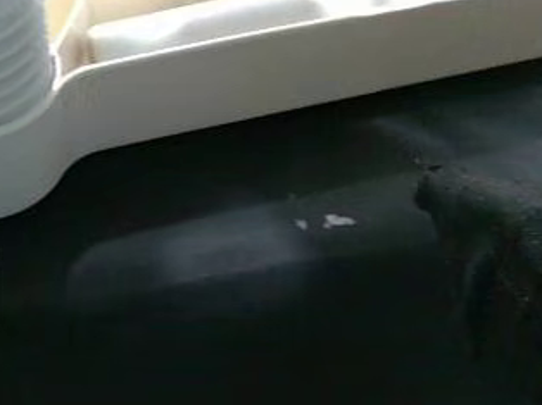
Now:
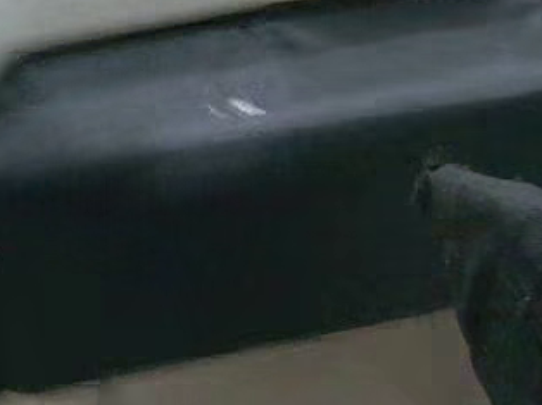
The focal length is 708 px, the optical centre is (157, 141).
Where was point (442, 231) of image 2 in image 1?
on the gripper
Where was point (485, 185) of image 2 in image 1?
on the gripper
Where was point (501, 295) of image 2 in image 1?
on the gripper
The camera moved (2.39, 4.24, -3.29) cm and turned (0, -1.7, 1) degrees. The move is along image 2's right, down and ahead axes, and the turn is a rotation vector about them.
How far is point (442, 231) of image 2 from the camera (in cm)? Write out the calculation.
Same point in image 1: it moves with the camera, so can't triangulate
Estimated depth ~ 10.1 cm
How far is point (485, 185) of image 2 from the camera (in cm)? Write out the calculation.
Same point in image 1: it moves with the camera, so can't triangulate
Estimated depth ~ 9.3 cm
